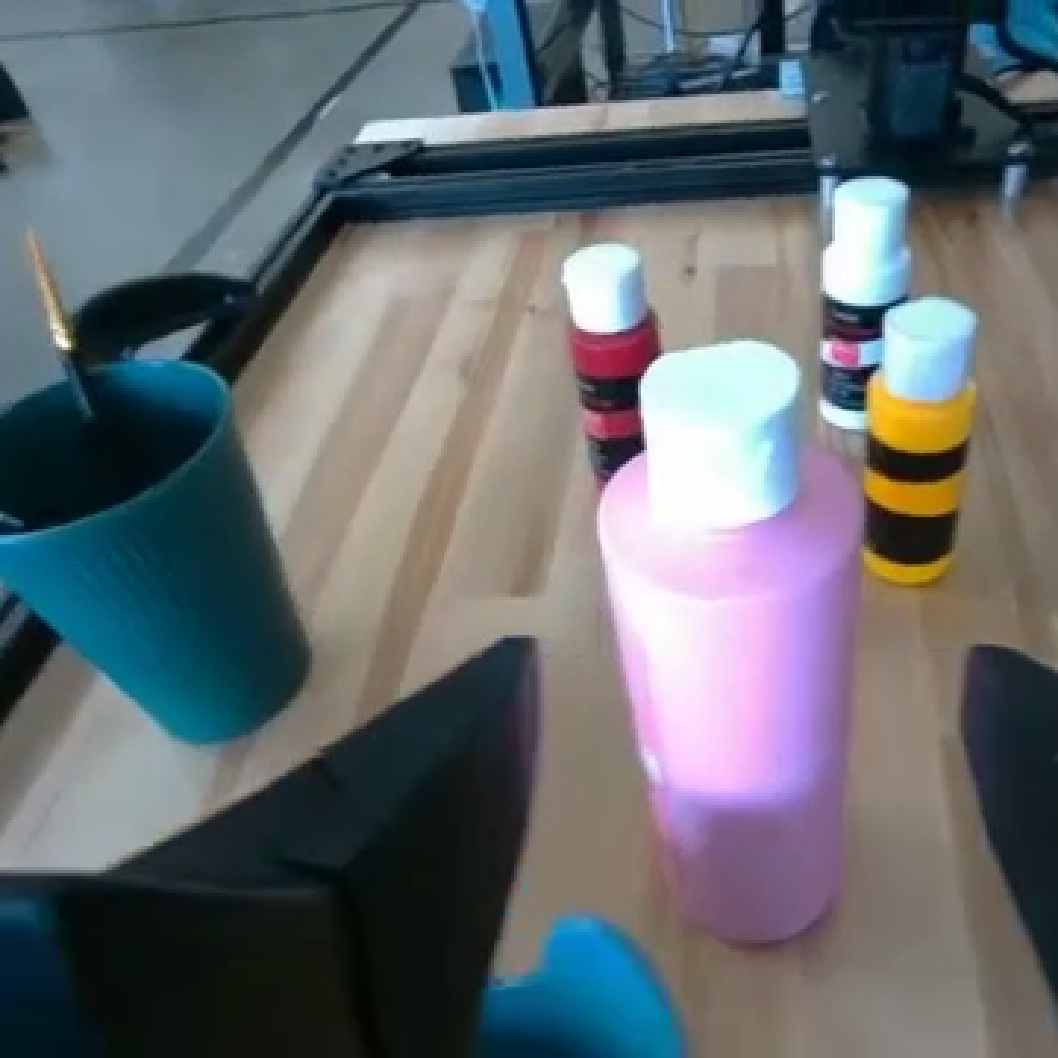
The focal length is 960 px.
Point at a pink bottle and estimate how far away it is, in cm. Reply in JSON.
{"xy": [733, 509], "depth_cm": 15.9}
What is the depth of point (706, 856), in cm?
22.4
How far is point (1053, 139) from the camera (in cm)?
55.1
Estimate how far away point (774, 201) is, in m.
0.580
